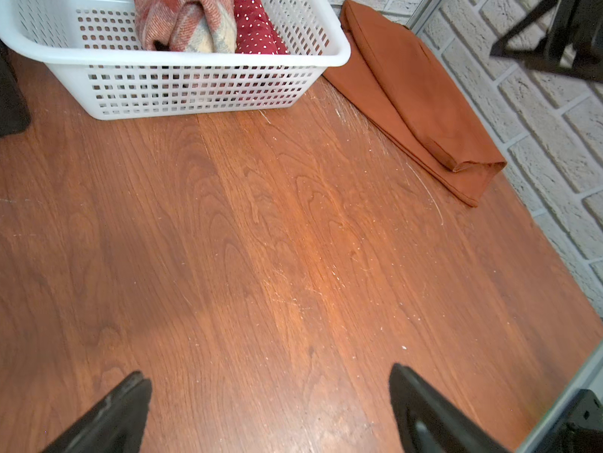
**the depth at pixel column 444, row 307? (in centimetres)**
38.2 cm.

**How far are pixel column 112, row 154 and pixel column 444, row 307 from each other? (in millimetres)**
469 mm.

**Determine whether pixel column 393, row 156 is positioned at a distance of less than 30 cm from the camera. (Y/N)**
N.

